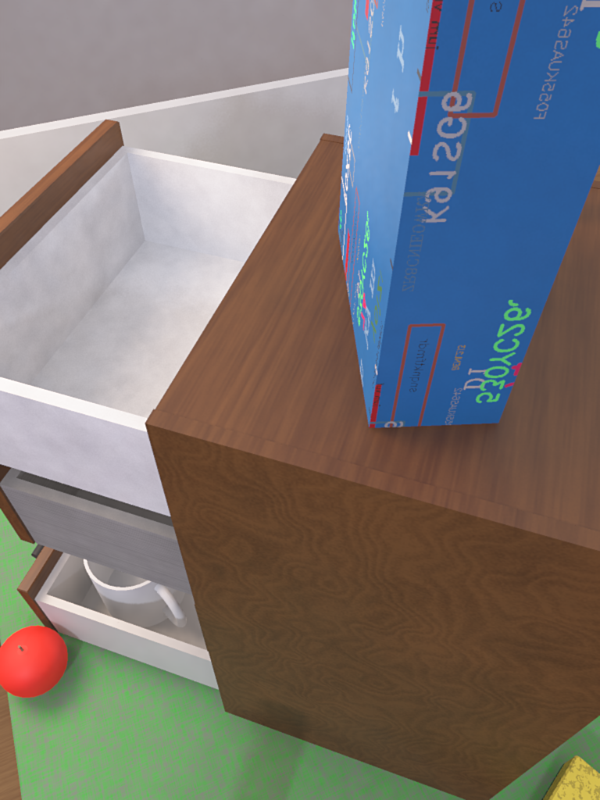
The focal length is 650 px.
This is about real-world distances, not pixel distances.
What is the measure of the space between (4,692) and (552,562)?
60.25 inches

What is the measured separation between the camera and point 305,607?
39.6 cm

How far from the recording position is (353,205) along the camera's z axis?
0.322 metres

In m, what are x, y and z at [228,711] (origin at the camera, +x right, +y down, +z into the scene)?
(-0.071, 0.311, 0.653)

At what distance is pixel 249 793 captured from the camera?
2.010 feet

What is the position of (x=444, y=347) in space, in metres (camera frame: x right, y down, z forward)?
(0.058, -0.021, 0.260)

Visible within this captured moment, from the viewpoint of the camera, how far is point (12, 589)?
0.739 meters

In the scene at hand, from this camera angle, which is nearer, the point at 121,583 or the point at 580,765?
the point at 580,765

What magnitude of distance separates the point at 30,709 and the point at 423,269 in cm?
64.1

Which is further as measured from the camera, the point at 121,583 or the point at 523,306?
the point at 121,583

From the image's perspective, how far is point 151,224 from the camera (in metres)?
0.555

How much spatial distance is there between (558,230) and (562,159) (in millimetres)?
27

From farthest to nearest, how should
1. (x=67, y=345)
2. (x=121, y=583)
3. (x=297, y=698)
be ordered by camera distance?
1. (x=121, y=583)
2. (x=297, y=698)
3. (x=67, y=345)

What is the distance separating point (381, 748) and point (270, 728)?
0.127 m

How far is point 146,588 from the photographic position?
63.8 centimetres

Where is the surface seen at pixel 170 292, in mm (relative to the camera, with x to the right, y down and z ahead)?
(-104, -87, 527)

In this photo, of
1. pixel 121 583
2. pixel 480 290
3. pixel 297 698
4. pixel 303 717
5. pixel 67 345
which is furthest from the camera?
pixel 121 583

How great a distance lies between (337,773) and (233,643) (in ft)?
0.774

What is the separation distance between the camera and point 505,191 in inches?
8.14

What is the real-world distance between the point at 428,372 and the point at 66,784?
577 millimetres

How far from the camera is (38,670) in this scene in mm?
630

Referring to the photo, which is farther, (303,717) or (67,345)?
(303,717)

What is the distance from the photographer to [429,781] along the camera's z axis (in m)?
0.605
